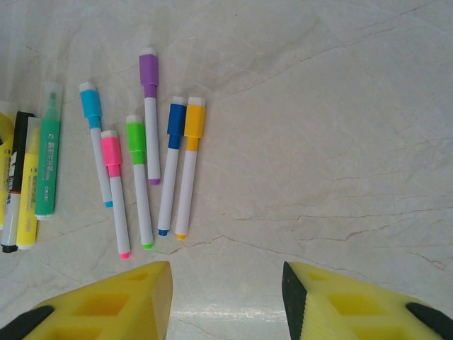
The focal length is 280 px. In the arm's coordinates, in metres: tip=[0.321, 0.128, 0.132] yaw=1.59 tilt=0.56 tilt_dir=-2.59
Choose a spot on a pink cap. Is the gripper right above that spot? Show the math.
Pink cap: at (110, 141)
Spot straight below the gripper: (276, 219)
Gap right in the image ≈ -0.140 m
Gap up in the image ≈ 0.065 m
Image right, in the arm's axes = (cos(yaw), sin(yaw)) = (cos(1.59), sin(1.59)) = (-0.019, 1.000)
Image up, in the arm's axes = (-sin(yaw), cos(yaw)) = (-1.000, -0.019)
Move = gap right × image right + gap up × image up = -0.140 × (-0.019, 1.000) + 0.065 × (-1.000, -0.019) = (-0.062, -0.141) m
New position = tip + move = (0.321, 0.128) + (-0.062, -0.141) = (0.259, -0.013) m
Length of the move = √((-0.062)² + (-0.141)²) = 0.154 m
Lined up (within 0.02 m)? 0.154 ≥ 0.02, so no
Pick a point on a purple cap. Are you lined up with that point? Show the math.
Purple cap: at (148, 64)
Spot straight below the gripper: (276, 219)
Gap right in the image ≈ -0.099 m
Gap up in the image ≈ 0.126 m
Image right, in the arm's axes = (cos(yaw), sin(yaw)) = (cos(1.59), sin(1.59)) = (-0.019, 1.000)
Image up, in the arm's axes = (-sin(yaw), cos(yaw)) = (-1.000, -0.019)
Move = gap right × image right + gap up × image up = -0.099 × (-0.019, 1.000) + 0.126 × (-1.000, -0.019) = (-0.124, -0.101) m
New position = tip + move = (0.321, 0.128) + (-0.124, -0.101) = (0.197, 0.027) m
Length of the move = √((-0.124)² + (-0.101)²) = 0.160 m
Lined up (within 0.02 m)? 0.160 ≥ 0.02, so no
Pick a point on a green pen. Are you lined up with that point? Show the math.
Green pen: at (52, 92)
Spot straight below the gripper: (276, 219)
Gap right in the image ≈ -0.218 m
Gap up in the image ≈ 0.119 m
Image right, in the arm's axes = (cos(yaw), sin(yaw)) = (cos(1.59), sin(1.59)) = (-0.019, 1.000)
Image up, in the arm's axes = (-sin(yaw), cos(yaw)) = (-1.000, -0.019)
Move = gap right × image right + gap up × image up = -0.218 × (-0.019, 1.000) + 0.119 × (-1.000, -0.019) = (-0.115, -0.220) m
New position = tip + move = (0.321, 0.128) + (-0.115, -0.220) = (0.206, -0.092) m
Length of the move = √((-0.115)² + (-0.220)²) = 0.248 m
Lined up (within 0.02 m)? 0.248 ≥ 0.02, so no
